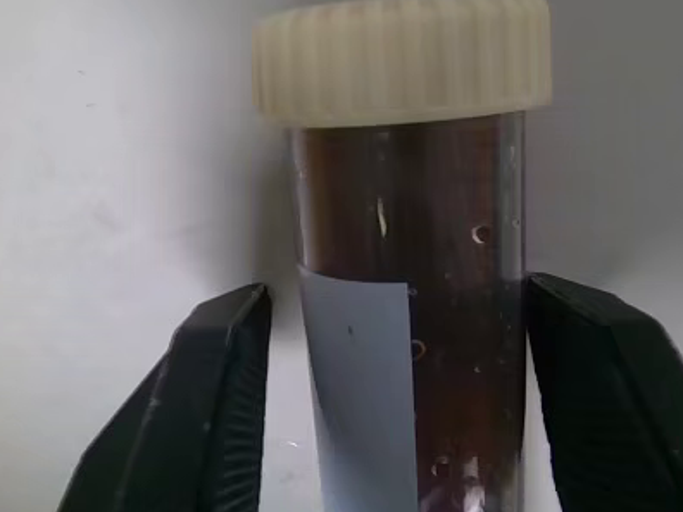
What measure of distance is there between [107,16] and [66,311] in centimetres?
4.6

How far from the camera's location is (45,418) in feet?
0.373

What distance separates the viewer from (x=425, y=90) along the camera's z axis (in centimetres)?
7.0

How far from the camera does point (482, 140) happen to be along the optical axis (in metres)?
0.076

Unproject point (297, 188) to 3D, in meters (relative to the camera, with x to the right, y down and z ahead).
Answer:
(-0.005, -0.008, 0.084)

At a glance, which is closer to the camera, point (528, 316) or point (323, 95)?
point (323, 95)

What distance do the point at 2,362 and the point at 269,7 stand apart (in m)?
0.072

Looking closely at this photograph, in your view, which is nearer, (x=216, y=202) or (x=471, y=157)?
(x=471, y=157)

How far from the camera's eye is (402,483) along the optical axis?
0.085 metres

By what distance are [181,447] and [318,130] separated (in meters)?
0.037

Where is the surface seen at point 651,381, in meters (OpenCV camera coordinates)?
(0.031, 0.013, 0.069)

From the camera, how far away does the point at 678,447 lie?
0.208 feet

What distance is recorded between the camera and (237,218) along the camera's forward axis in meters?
0.103

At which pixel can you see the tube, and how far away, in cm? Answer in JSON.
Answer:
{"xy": [413, 349], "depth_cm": 7.9}

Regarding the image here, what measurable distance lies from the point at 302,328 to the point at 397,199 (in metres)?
0.038

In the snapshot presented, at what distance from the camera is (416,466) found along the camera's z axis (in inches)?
3.30

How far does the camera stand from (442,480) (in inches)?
3.33

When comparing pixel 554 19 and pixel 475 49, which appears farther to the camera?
pixel 554 19
